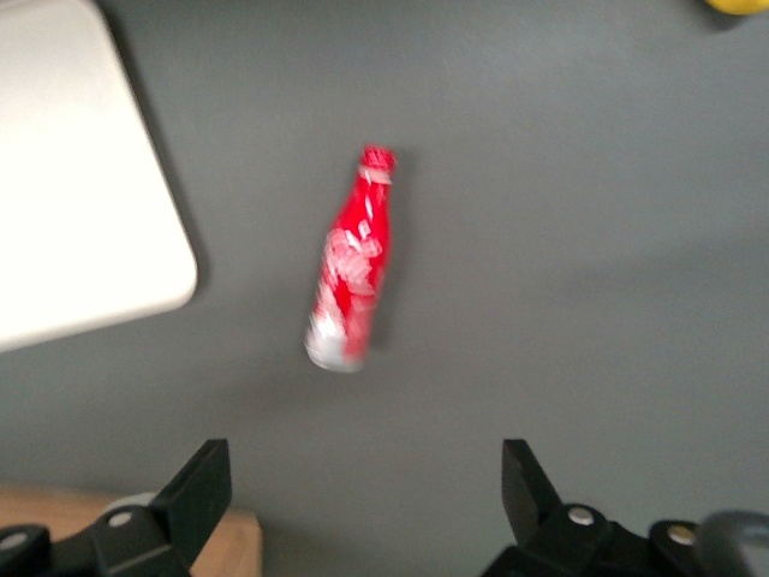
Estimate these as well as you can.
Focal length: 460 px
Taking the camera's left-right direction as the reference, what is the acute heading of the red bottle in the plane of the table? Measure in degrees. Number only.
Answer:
76
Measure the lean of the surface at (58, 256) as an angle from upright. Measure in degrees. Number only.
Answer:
90
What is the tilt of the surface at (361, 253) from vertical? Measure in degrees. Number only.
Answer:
83
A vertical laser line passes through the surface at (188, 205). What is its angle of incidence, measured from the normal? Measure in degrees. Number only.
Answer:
0
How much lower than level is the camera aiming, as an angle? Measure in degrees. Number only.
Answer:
73
